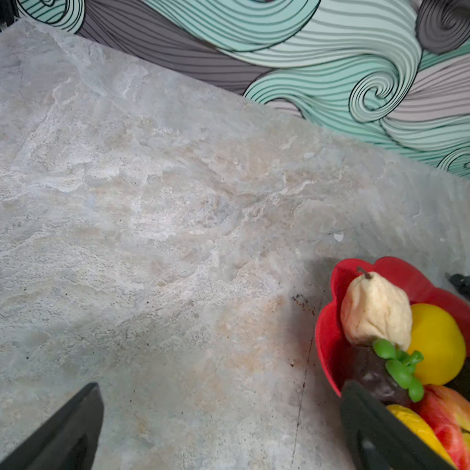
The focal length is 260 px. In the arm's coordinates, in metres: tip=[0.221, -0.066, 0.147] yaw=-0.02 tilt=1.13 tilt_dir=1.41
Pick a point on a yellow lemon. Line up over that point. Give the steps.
Yellow lemon: pixel (436, 335)
Spot straight below the gripper: (161, 427)
Error right in the picture ≈ 0.259 m
Error up in the picture ≈ 0.073 m
Picture right, in the arm's axes = (cos(yaw), sin(yaw)) = (cos(-0.02), sin(-0.02)) = (1.000, -0.020)
Picture up, in the arm's axes = (-sin(yaw), cos(yaw)) = (0.020, 1.000)
Move = error right × picture right + error up × picture up = 0.259 × (1.000, -0.020) + 0.073 × (0.020, 1.000) = (0.260, 0.068) m
Goal = tip + move = (0.221, -0.066) + (0.260, 0.068) = (0.481, 0.002) m
Length of the move = √(0.260² + 0.068²) = 0.269 m
Lined up before moving (within 0.02 m)? 0.269 ≥ 0.02, so no
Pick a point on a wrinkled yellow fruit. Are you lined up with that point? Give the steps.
Wrinkled yellow fruit: pixel (408, 413)
Spot straight below the gripper: (161, 427)
Error right in the picture ≈ 0.174 m
Error up in the picture ≈ 0.006 m
Picture right, in the arm's axes = (cos(yaw), sin(yaw)) = (cos(-0.02), sin(-0.02)) = (1.000, -0.020)
Picture up, in the arm's axes = (-sin(yaw), cos(yaw)) = (0.020, 1.000)
Move = error right × picture right + error up × picture up = 0.174 × (1.000, -0.020) + 0.006 × (0.020, 1.000) = (0.174, 0.003) m
Goal = tip + move = (0.221, -0.066) + (0.174, 0.003) = (0.395, -0.063) m
Length of the move = √(0.174² + 0.003²) = 0.174 m
Lined up (within 0.02 m)? 0.174 ≥ 0.02, so no
